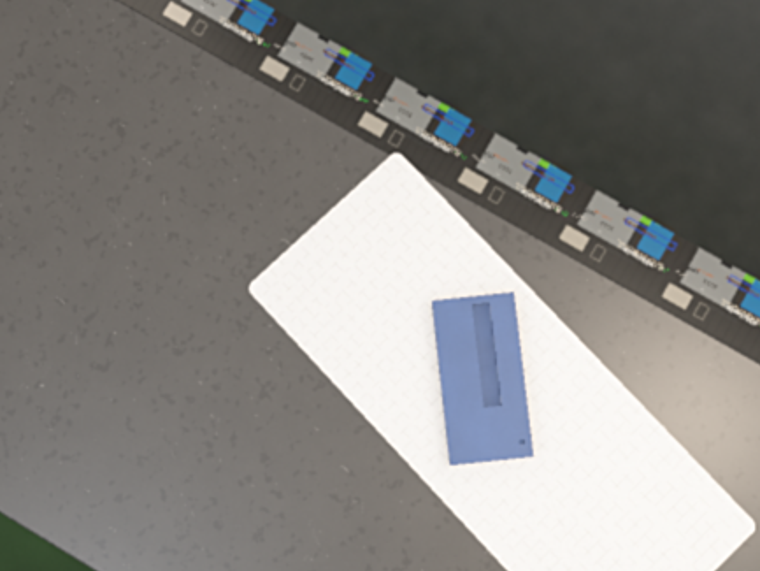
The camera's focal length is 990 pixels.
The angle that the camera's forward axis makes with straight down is 9 deg.
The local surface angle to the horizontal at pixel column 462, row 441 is 0 deg.
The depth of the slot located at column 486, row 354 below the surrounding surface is 0.8 centimeters.
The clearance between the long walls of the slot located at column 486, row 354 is 1.8 centimeters.
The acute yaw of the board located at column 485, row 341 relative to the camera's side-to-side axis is 84 deg.
